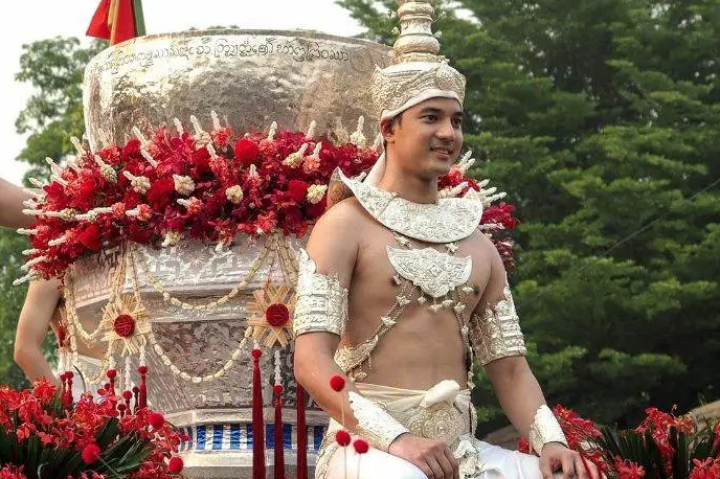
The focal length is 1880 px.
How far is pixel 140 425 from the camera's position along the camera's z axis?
6235 millimetres

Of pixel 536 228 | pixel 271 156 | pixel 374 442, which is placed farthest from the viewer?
pixel 536 228

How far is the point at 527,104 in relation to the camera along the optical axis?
31504mm

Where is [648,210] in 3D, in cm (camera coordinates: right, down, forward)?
(441, -44, 2895)

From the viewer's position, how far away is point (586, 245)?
29.5m

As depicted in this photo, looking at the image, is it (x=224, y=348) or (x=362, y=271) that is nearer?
(x=362, y=271)

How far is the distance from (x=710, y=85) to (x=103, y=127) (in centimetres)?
2367

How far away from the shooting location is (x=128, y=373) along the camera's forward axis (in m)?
7.74

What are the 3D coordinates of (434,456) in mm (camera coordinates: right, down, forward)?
(224, 650, 5670)

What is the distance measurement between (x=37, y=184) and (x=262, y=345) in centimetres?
138

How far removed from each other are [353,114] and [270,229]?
0.85 meters

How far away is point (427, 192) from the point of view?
6440mm

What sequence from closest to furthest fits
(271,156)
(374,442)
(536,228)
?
1. (374,442)
2. (271,156)
3. (536,228)

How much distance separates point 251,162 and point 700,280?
2162cm

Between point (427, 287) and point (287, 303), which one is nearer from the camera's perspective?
point (427, 287)

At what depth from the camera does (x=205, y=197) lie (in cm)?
740

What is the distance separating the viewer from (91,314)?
26.2ft

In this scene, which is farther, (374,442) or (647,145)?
(647,145)

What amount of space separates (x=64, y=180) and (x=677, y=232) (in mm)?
22430

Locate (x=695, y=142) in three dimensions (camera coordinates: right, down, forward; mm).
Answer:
(5316, -1537, 29992)

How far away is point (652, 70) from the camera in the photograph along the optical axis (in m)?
31.2

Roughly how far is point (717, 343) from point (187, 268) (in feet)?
72.0

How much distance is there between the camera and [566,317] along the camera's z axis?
93.6ft
